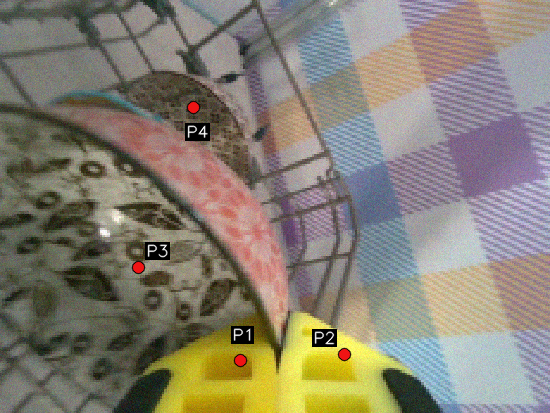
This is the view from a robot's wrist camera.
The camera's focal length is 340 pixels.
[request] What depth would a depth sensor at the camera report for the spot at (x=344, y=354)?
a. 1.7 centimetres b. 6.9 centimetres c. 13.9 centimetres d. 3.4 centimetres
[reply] b
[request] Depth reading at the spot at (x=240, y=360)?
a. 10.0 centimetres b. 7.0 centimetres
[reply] b
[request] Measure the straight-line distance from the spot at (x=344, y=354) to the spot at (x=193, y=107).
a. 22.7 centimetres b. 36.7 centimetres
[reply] a
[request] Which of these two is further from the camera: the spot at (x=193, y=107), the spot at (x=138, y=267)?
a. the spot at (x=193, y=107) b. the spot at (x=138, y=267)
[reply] a
